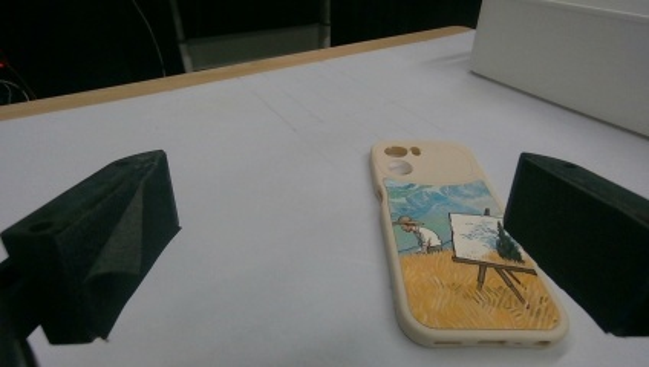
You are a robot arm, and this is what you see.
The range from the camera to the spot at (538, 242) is 8.1 cm.
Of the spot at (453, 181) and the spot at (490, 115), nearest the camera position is the spot at (453, 181).
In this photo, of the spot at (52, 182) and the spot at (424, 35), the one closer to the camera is the spot at (52, 182).
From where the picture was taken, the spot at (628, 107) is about 30.7 cm away.
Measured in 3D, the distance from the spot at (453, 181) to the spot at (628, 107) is 21.4 cm.
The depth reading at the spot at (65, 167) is 26.2 cm.
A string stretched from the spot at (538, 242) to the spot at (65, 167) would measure 31.7 cm.
